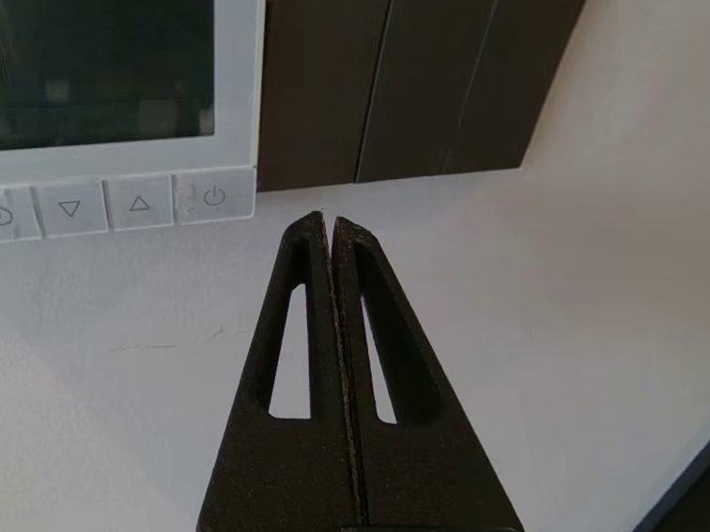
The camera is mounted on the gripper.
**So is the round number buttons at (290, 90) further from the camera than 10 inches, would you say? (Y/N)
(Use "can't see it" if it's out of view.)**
can't see it

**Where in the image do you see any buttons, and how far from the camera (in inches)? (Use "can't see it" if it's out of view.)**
(68, 210), 5.7 inches

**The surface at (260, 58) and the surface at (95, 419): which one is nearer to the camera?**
It's the surface at (260, 58).

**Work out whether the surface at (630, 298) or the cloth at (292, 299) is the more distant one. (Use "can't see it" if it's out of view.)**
can't see it

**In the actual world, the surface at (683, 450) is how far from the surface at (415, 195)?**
That's roughly 13.0 inches.

